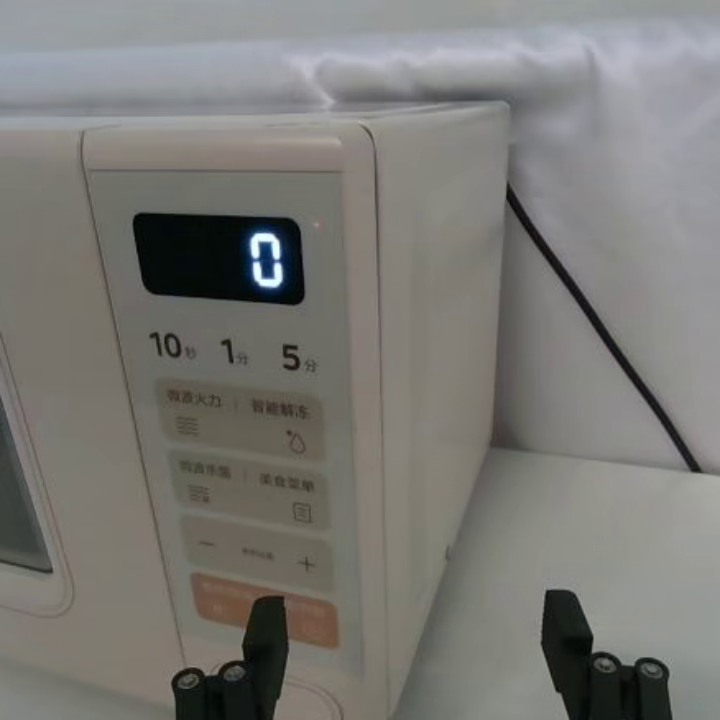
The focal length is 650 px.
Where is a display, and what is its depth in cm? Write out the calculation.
Position in the image: (232, 258)
Edges: (217, 298), (220, 215)
Size in the image = sqrt((220 - 217)^2 + (298 - 215)^2) = 83 px
Physical size ≈ 2.3 cm
Distance from the camera = focal length * physical size / size in the image = 650 * 2.3 / 83 = 18.0 cm
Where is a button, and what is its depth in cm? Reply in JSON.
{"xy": [291, 559], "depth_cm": 22.2}
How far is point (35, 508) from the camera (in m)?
0.259
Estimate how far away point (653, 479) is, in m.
0.480
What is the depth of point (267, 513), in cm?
21.7
